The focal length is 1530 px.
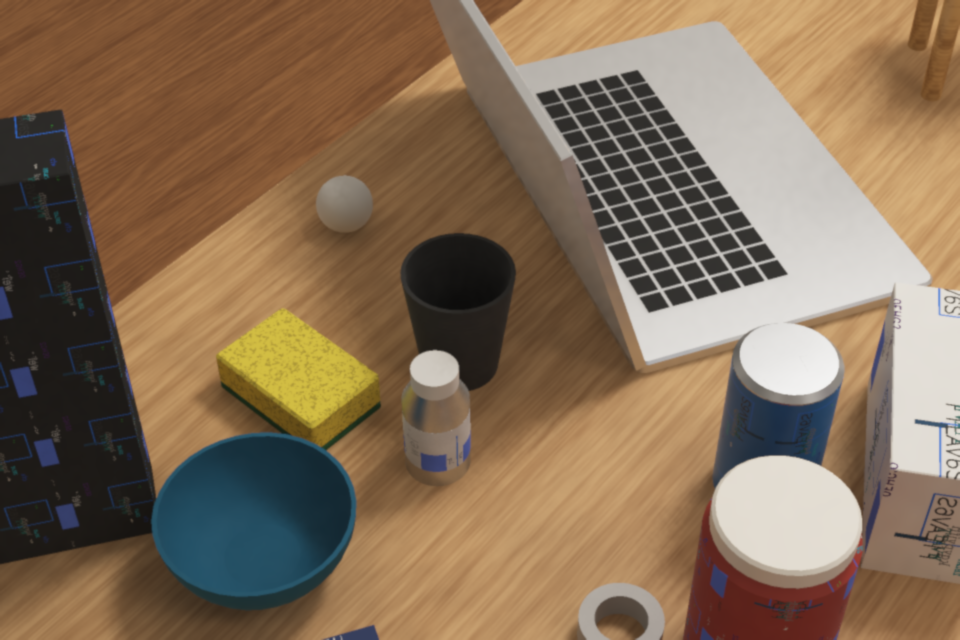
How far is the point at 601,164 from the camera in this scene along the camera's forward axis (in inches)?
47.34

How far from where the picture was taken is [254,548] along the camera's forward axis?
95.9 centimetres

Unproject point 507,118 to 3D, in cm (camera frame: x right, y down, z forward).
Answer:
(1.9, -14.1, 107.4)

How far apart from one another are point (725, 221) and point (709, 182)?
0.046m

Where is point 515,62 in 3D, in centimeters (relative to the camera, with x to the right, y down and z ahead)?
(3.0, -22.1, 131.8)

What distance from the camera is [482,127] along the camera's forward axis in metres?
1.256

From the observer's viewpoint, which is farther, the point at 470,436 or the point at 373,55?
the point at 373,55

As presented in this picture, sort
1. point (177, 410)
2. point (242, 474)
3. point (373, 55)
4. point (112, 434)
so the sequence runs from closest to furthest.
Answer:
point (112, 434) < point (242, 474) < point (177, 410) < point (373, 55)

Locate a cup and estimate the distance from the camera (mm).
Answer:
(460,286), 1060 mm

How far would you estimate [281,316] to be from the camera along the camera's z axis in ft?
3.477

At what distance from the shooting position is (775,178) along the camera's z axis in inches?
46.91

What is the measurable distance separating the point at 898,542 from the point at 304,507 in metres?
0.367

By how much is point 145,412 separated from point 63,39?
6.782 ft

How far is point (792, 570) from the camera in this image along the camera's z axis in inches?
30.56

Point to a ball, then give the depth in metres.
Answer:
[344,204], 1.137 metres

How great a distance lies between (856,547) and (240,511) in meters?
0.392

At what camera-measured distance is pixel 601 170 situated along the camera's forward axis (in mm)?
1198

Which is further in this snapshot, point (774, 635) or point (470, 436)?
point (470, 436)

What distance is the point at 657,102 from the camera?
1.257 meters
